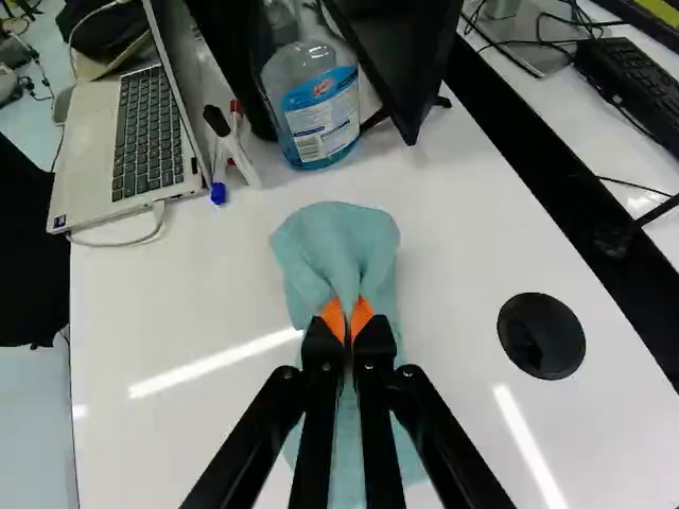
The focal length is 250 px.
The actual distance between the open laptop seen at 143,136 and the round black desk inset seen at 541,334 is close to 59.6 centimetres.
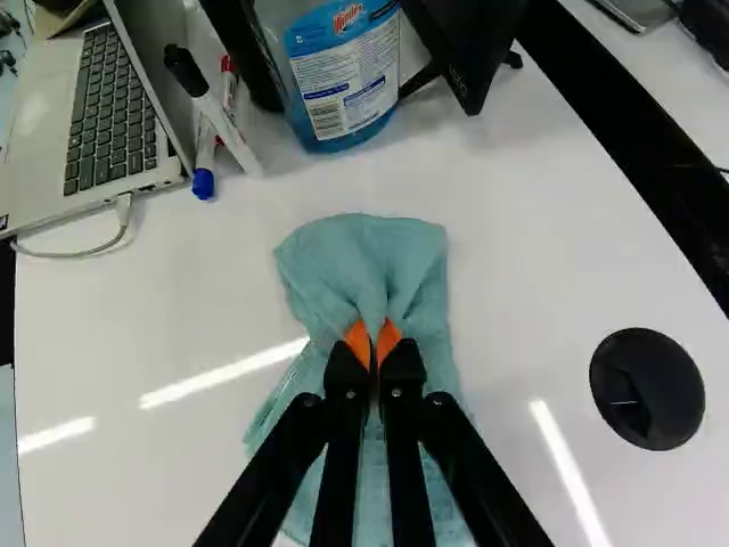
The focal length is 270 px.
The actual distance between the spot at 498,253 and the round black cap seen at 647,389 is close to 15.2 centimetres.
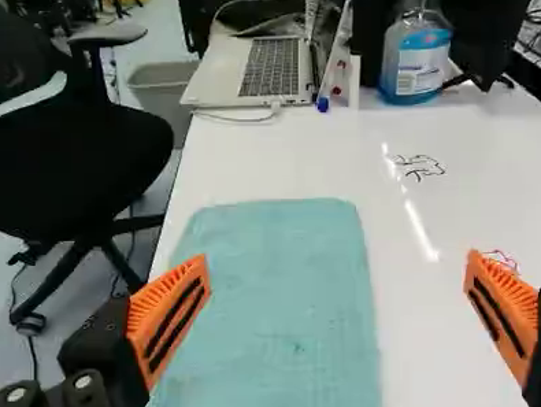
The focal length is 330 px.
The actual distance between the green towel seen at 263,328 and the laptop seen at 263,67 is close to 52.4 centimetres.
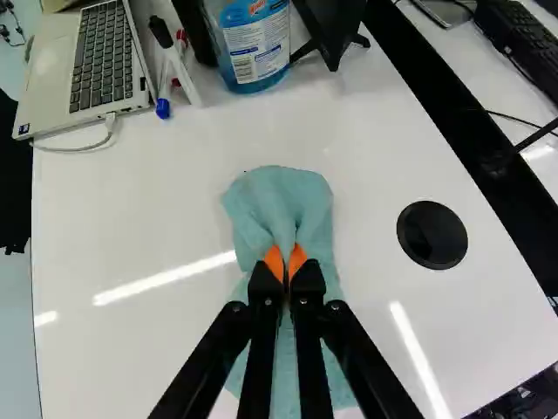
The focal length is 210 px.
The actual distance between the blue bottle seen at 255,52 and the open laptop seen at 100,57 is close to 29.4 centimetres.
